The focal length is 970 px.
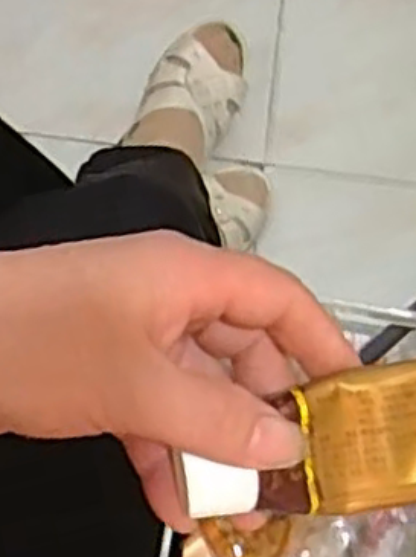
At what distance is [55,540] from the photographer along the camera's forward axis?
376 mm

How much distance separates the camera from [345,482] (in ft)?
0.994

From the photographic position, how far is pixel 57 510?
1.247 feet

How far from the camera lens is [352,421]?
30.4 cm

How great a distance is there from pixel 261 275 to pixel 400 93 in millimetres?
754

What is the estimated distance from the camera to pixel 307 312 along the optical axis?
0.989 ft

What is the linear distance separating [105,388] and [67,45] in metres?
0.796

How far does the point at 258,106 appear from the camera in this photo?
39.10 inches

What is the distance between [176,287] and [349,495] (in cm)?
8.7

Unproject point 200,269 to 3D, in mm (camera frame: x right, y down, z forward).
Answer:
(-2, -3, 283)

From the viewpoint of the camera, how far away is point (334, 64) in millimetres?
1015

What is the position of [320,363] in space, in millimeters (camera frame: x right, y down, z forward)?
(35, 27, 308)

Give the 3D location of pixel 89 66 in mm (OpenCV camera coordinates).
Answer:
(-125, -223, 1005)

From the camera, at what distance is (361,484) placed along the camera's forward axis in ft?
0.997

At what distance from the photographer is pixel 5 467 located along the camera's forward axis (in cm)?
37.8
